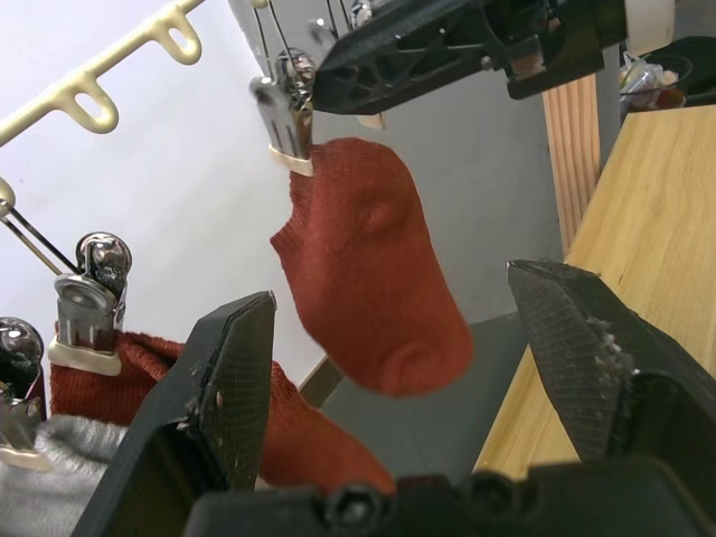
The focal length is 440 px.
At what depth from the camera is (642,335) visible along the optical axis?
0.067 m

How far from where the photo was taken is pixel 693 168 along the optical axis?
35.3 centimetres

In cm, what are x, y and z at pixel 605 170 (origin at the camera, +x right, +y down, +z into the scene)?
(22.0, -8.4, 39.2)

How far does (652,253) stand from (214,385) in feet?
1.067

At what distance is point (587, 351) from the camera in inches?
2.78

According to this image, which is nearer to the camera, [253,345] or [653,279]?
[253,345]

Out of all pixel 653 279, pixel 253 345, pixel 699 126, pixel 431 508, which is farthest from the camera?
pixel 699 126

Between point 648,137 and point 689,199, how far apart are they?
0.357ft

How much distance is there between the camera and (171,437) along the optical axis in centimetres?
6.3

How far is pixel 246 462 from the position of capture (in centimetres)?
7.8

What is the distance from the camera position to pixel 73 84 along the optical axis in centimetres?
12.9

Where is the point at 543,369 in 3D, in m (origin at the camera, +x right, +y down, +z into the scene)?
(0.039, 0.022, 0.092)

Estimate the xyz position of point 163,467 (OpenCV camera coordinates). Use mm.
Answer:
(-28, 29, 63)

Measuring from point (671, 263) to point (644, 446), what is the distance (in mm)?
281

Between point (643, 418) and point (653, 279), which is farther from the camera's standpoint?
point (653, 279)

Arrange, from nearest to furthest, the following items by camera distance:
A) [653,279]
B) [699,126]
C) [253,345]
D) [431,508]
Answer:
[431,508]
[253,345]
[653,279]
[699,126]

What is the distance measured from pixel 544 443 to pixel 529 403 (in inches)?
0.94

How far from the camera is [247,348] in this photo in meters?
0.086

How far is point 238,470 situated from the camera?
0.074 metres

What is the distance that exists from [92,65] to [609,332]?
152 mm

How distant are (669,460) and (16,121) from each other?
6.58 inches

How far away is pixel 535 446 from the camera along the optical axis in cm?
24.5

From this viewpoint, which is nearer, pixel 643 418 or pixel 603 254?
pixel 643 418
